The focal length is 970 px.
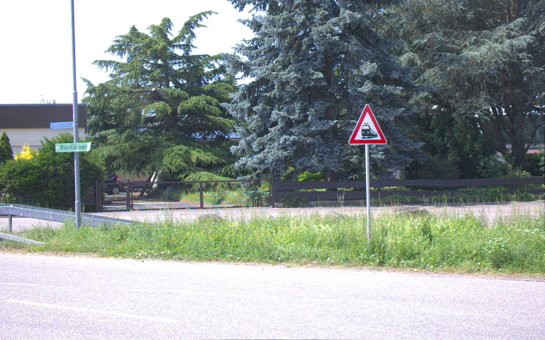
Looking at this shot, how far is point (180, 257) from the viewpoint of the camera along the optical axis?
59.8ft

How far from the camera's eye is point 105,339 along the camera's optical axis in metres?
9.14

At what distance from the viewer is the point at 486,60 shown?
38880mm

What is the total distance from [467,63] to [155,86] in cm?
2499

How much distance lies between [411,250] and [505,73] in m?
23.0

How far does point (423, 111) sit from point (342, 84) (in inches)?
129

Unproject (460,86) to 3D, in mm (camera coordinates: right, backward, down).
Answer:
(7641, -39146, -3208)

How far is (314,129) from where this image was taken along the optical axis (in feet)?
116

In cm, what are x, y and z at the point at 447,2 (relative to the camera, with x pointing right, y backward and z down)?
(747, -4110, -691)

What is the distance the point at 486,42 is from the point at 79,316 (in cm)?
3213

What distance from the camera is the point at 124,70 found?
194 feet

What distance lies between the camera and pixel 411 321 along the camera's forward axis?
34.0ft

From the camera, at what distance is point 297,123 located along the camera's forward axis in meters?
36.0

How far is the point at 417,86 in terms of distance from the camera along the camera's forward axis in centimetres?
3681

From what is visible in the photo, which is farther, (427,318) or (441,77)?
(441,77)

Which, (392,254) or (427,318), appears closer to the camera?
(427,318)

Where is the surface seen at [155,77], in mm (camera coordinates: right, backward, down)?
(-7097, -59776, -5456)

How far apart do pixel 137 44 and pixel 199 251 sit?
43642mm

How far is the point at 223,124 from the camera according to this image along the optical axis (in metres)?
58.4

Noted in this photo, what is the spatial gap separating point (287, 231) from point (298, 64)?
60.3 ft

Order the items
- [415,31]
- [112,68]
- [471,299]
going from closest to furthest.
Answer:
[471,299]
[415,31]
[112,68]

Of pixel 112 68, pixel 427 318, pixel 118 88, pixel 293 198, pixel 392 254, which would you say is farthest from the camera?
pixel 112 68

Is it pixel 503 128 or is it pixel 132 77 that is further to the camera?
pixel 132 77
